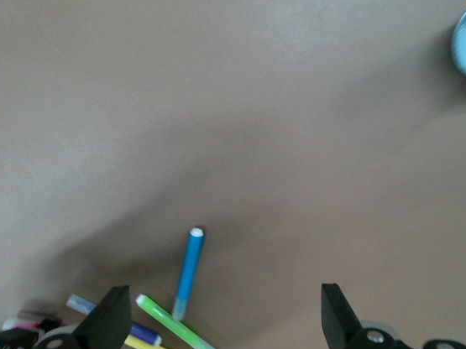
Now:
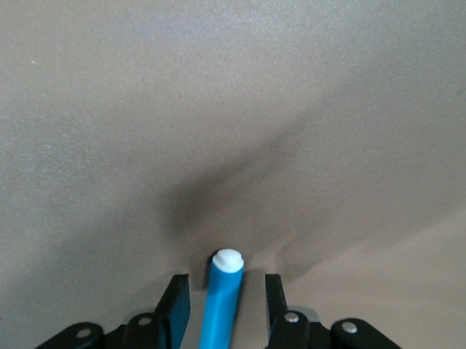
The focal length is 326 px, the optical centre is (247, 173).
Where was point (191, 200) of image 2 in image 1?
[185, 205]
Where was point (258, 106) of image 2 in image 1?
[213, 173]
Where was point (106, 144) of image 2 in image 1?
[155, 181]
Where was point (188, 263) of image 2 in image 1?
[181, 231]
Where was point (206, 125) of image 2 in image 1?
[193, 178]
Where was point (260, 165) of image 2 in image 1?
[213, 194]
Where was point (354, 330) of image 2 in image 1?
on the gripper
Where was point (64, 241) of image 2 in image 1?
[134, 215]
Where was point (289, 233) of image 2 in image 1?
[223, 223]
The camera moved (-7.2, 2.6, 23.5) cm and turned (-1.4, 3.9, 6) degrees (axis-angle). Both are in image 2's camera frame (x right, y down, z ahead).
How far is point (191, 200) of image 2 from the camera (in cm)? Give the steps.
Same point in image 1: (185, 205)
Lens distortion: small
Corrected for the turn = (185, 205) rotated by (1.4, -3.9, -6) degrees = (165, 205)
Parallax in x = 165 − 191 = -26 px
Pixels from centre = 165 − 247 = -82 px
Depth = (focal length × move right − pixels from centre × move ahead) ÷ parallax = (326 × (-7.2) − (-82) × 23.5) ÷ (-26) = (-2347.2 − (-1927)) ÷ (-26) = -420.2 ÷ (-26) = 16.2 cm
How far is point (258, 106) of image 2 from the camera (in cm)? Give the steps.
Same point in image 1: (213, 173)
Lens distortion: small
Corrected for the turn = (213, 173) rotated by (1.4, -3.9, -6) degrees = (190, 170)
Parallax in x = 190 − 258 = -68 px
Pixels from centre = 190 − 247 = -57 px
Depth = (focal length × move right − pixels from centre × move ahead) ÷ parallax = (326 × (-7.2) − (-57) × 23.5) ÷ (-68) = (-2347.2 − (-1339.5)) ÷ (-68) = -1007.7 ÷ (-68) = 14.8 cm
